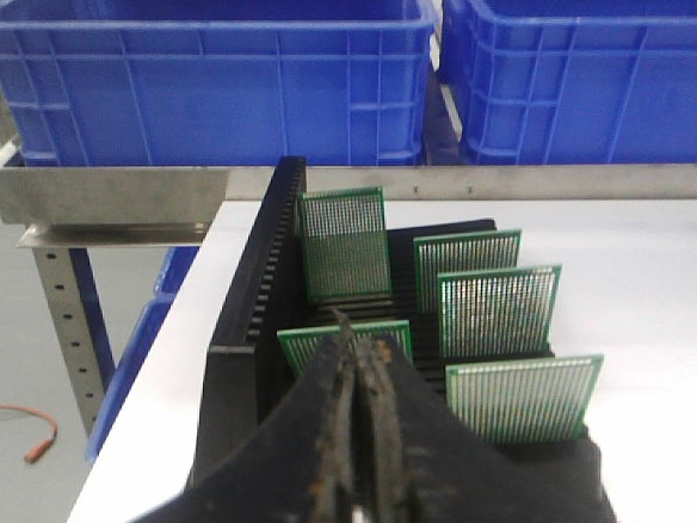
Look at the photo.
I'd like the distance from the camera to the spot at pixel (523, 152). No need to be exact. 60 cm.
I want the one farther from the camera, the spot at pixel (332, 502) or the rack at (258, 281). The rack at (258, 281).
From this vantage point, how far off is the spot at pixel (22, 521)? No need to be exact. 117 cm.
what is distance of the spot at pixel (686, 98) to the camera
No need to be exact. 56 cm.
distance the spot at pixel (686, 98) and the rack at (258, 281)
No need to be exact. 48 cm.
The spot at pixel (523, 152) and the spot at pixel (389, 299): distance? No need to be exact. 28 cm.
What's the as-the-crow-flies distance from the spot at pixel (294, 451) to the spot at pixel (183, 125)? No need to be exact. 55 cm.
